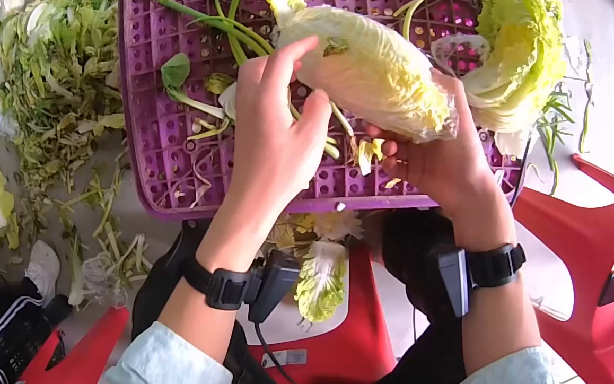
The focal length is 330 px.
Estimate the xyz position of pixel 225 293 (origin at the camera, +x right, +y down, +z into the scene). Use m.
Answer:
(-0.066, 0.081, 0.250)

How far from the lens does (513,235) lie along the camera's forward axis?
10.64 inches

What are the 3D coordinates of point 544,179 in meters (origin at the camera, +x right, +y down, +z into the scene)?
(0.737, -0.072, 0.823)

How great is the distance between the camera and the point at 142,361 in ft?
0.740

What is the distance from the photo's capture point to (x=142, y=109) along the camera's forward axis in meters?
0.416

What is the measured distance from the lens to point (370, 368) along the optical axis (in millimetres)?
466

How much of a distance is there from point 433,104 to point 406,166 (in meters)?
0.097

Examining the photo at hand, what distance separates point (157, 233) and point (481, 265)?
0.818m

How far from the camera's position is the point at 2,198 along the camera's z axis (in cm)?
74.1

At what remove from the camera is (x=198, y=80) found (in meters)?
0.402

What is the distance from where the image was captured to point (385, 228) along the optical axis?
806 mm

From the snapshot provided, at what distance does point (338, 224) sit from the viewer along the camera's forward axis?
0.806m

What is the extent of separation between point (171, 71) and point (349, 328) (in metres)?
0.502

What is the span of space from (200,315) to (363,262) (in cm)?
57.5

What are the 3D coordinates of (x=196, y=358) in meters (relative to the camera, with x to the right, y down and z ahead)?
(-0.097, 0.144, 0.247)

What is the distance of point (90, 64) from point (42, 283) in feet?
2.352

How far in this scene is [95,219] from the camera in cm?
81.6
